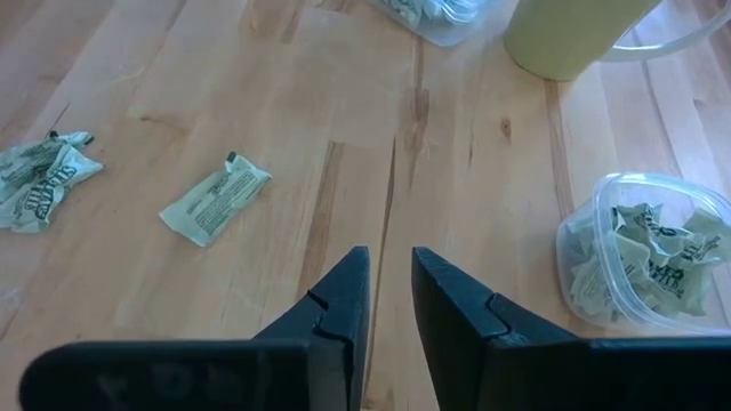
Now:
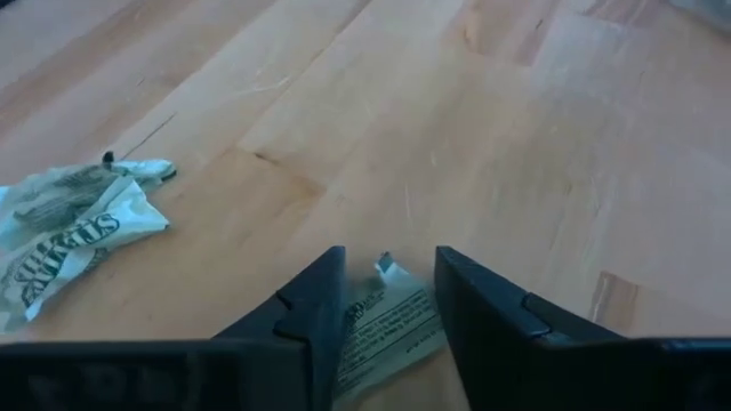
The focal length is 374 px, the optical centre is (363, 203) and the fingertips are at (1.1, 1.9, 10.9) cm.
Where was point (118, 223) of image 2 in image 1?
[75, 169]
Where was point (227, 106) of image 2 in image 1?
[108, 92]
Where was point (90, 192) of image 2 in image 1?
[43, 157]
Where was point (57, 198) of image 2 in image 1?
[24, 164]
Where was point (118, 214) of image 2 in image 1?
[71, 165]
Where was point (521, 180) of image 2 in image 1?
[291, 109]
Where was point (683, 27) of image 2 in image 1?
[368, 13]
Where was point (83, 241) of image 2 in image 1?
[60, 181]
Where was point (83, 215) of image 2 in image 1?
[49, 169]
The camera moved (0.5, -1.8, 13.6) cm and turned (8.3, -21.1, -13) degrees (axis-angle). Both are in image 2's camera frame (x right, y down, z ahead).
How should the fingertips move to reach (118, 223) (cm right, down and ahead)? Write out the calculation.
In image 1: (75, 169)
Lens distortion: small
Without the rotation = (75, 169) rotated by (-8.3, 21.1, 13) degrees = (259, 186)
Shift in x = 259 - 118 = 141 px
Pixels from centre = 259 - 363 = -104 px
Depth = (focal length * move right - pixels from centre * move ahead) / shift = (374 * 0.5 - (-104) * 13.6) / 141 = (187 - (-1414.4)) / 141 = 1601.4 / 141 = 11.4 cm
Right of the camera = (x - centre x) * depth / focal length = (118 - 363) * 11.4 / 374 = -7.5 cm
Down from the camera = (y - centre y) * depth / focal length = (223 - 203) * 11.4 / 374 = 0.6 cm
From the fingertips = (right, down, depth) - fingertips = (-7.5, 0.6, 11.4) - (1.1, 1.9, 10.9) = (-8.6, -1.3, 0.5) cm
Would the fingertips close on that exact spot? no
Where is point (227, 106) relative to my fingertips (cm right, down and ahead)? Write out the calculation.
In image 1: (108, 92)
Lens distortion: small
Without the rotation = (108, 92) rotated by (-8.3, 21.1, 13) degrees = (299, 130)
Shift in x = 299 - 227 = 72 px
Pixels from centre = 299 - 363 = -64 px
Depth = (focal length * move right - pixels from centre * move ahead) / shift = (374 * 0.5 - (-64) * 13.6) / 72 = (187 - (-870.4)) / 72 = 1057.4 / 72 = 14.7 cm
Right of the camera = (x - centre x) * depth / focal length = (227 - 363) * 14.7 / 374 = -5.3 cm
Down from the camera = (y - centre y) * depth / focal length = (106 - 203) * 14.7 / 374 = -3.8 cm
From the fingertips = (right, down, depth) - fingertips = (-5.3, -3.8, 14.7) - (1.1, 1.9, 10.9) = (-6.4, -5.7, 3.8) cm
Would the fingertips close on that exact spot? no
